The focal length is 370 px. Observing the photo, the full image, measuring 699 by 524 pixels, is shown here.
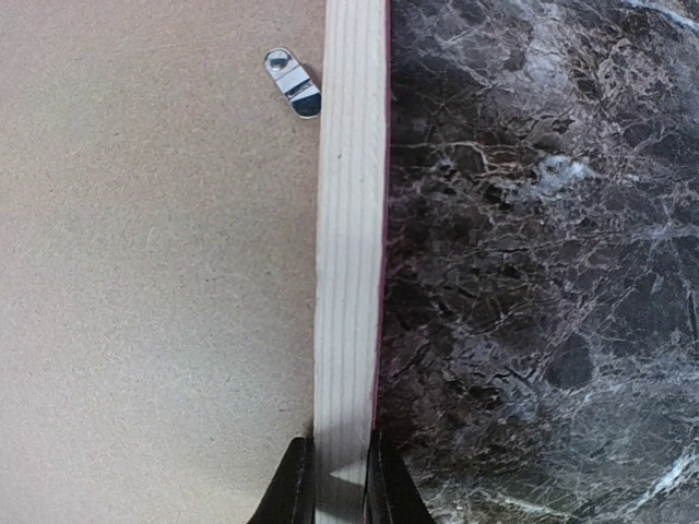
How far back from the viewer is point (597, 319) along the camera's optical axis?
89mm

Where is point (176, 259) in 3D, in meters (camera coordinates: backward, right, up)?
(-0.100, -0.047, 0.001)

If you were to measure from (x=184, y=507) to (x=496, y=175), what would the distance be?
0.500 feet

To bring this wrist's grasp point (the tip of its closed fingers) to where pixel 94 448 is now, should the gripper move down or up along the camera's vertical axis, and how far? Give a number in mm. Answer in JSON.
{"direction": "down", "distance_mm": 23}

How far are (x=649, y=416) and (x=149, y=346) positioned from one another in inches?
6.51

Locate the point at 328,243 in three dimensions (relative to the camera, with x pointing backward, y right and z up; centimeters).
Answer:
(-8.0, -0.2, 0.4)

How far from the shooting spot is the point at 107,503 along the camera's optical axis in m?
0.120

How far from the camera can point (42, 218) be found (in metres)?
0.110

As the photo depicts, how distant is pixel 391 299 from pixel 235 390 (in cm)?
5.2

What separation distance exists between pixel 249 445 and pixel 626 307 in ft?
0.394

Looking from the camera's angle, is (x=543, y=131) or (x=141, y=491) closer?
(x=543, y=131)

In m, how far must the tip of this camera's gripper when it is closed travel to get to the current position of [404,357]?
0.032

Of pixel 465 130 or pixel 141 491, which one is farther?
pixel 141 491

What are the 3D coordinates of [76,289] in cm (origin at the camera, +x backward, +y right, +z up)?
(-10.9, -9.2, -0.9)

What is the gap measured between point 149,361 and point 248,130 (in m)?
0.077

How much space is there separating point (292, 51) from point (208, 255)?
0.061m

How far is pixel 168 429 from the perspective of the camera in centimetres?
10.6

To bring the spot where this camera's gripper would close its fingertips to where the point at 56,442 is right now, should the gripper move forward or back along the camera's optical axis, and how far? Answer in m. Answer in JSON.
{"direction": "forward", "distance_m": 0.027}

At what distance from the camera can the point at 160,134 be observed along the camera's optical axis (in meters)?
0.098

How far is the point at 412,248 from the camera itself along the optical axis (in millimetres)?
97

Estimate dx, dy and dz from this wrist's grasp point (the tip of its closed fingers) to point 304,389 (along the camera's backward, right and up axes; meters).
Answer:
(-0.003, -0.010, 0.018)

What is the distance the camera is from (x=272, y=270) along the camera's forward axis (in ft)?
0.316

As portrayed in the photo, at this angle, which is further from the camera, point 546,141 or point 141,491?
point 141,491

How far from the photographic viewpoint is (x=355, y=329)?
81 millimetres

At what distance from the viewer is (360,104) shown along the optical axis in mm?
77
